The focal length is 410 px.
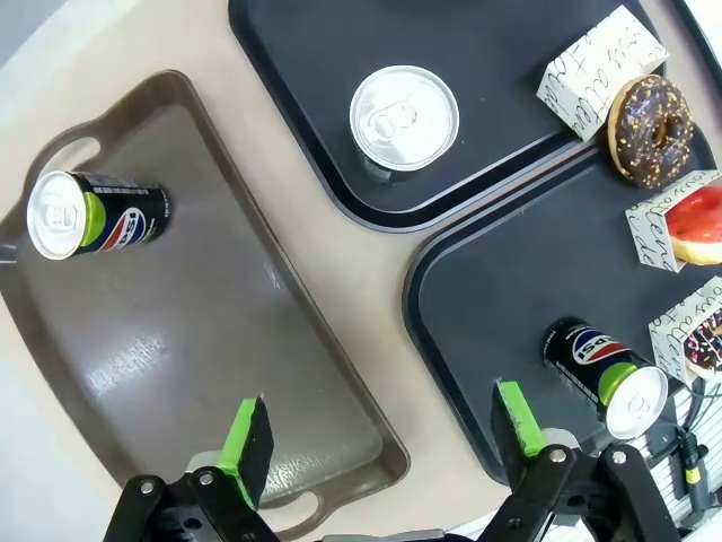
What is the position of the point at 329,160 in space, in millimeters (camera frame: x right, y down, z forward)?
(-23, -86, 296)

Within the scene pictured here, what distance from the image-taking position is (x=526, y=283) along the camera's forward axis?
31.3cm

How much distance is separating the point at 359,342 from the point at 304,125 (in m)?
0.17

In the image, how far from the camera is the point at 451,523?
14.15 inches

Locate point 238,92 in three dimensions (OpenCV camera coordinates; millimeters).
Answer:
(-96, -145, 288)

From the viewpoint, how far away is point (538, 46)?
27.5cm

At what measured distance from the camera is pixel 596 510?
0.08 metres

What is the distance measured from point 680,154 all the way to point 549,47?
141 millimetres

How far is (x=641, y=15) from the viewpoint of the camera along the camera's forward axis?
0.846 feet

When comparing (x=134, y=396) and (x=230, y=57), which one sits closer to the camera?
(x=230, y=57)

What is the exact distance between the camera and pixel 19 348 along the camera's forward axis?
334 millimetres

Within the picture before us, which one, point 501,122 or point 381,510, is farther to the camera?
point 381,510

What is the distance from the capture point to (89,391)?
0.34 metres

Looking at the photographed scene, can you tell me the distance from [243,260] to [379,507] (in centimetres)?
26.5

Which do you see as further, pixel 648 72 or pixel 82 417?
pixel 82 417

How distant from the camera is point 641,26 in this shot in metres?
0.22

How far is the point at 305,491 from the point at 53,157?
39.4 centimetres
